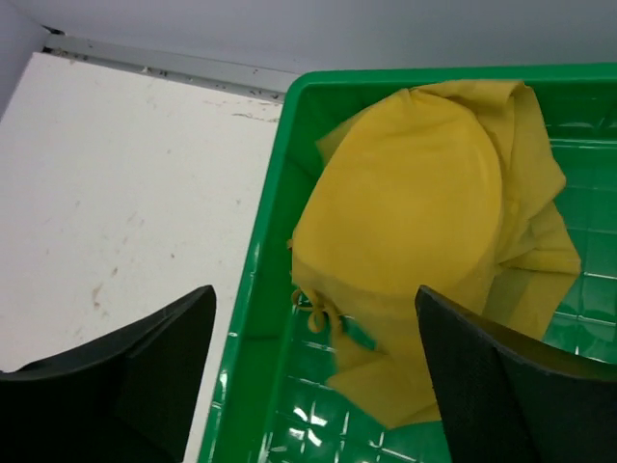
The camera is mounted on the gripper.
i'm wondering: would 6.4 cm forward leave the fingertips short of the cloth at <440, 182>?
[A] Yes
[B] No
[A]
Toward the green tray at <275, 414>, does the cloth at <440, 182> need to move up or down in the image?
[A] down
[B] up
[A]
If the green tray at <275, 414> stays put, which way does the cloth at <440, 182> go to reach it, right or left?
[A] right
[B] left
[B]
